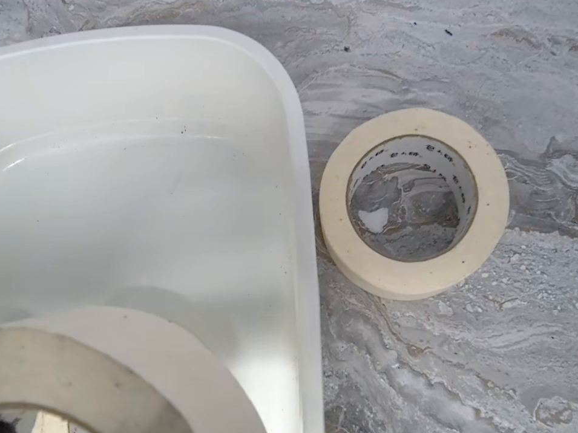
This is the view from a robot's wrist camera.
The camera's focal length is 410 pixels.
Say how much deeper pixel <99, 81> sits than pixel <531, 323>.
a) 58 mm b) 37 mm c) 24 mm
a)
Say how much deeper pixel <213, 159> sits than pixel <357, 413>.
a) 21 mm b) 68 mm c) 12 mm d) 38 mm
b)
Say how much deeper pixel <472, 101> sits than pixel <506, 303>.
a) 138 mm b) 84 mm c) 51 mm d) 229 mm
c)
Depth estimate for pixel <283, 368>, please.
a) 195 mm b) 399 mm c) 279 mm d) 136 mm
c)
Measure how far pixel <472, 101> and pixel <357, 413> are from each other.
a) 378 mm b) 234 mm
b)
What's the spatial distance between pixel <213, 159> and pixel <531, 323>?
a) 477 mm b) 255 mm
b)
